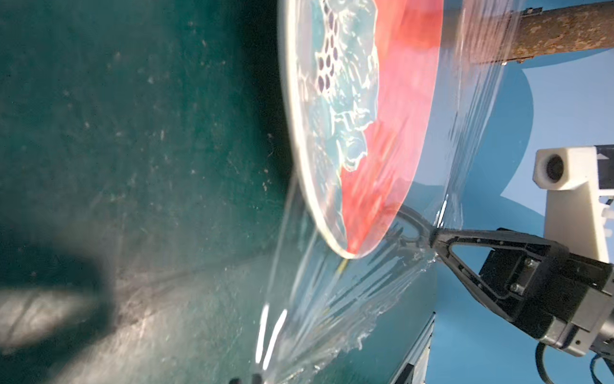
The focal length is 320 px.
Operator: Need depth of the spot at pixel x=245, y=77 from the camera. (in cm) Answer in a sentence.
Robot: Measured from the camera, the spot at pixel x=245, y=77 is 12.3 centimetres away.
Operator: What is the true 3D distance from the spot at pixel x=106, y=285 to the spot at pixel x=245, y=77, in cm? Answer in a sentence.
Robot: The estimated distance from the spot at pixel x=245, y=77 to the spot at pixel x=106, y=285 is 8.5 centimetres.
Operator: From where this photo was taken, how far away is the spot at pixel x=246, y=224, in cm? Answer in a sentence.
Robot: Along the camera's viewing axis, the spot at pixel x=246, y=224 is 13.9 centimetres out.
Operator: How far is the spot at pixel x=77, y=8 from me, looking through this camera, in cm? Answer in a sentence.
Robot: The z-distance from the camera to the spot at pixel x=77, y=8 is 6.8 centimetres.
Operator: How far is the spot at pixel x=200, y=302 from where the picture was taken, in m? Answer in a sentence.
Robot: Seen from the camera, the spot at pixel x=200, y=302 lies at a depth of 0.121 metres.
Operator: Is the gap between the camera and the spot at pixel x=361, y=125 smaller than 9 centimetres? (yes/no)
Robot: no
